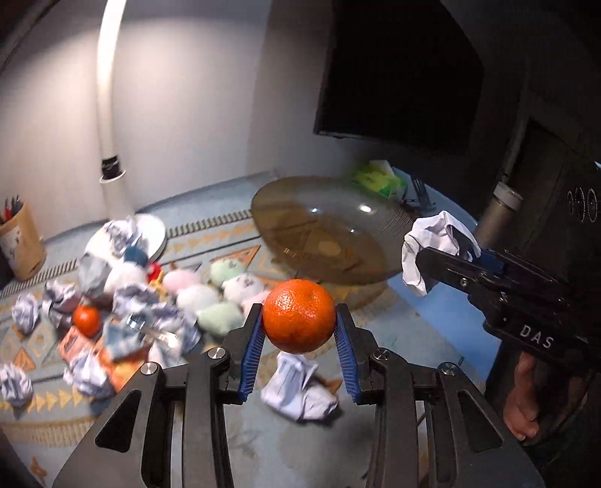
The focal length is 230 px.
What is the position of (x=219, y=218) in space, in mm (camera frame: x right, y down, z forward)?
(-147, -60, 411)

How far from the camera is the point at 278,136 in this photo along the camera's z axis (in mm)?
462

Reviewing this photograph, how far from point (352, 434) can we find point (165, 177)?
19.41 inches

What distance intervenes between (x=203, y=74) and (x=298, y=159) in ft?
1.003

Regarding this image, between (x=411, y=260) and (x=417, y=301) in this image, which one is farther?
(x=417, y=301)

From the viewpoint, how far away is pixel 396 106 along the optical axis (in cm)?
42.8

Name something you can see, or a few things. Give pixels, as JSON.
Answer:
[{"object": "brown glass bowl", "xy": [323, 229]}]

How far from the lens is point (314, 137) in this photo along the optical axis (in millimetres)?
512

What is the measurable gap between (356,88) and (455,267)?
0.405m

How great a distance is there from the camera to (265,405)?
0.187 m

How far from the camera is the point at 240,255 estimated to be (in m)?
0.346

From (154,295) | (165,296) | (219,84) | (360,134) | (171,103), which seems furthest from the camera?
(360,134)

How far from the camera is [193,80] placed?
291 millimetres

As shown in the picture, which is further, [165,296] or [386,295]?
[386,295]

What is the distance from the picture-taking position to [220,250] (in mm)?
347

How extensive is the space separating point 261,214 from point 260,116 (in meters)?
0.223

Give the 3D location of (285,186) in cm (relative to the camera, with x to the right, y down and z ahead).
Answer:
(-2.3, -11.9, 41.3)

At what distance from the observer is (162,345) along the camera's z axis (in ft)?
0.544
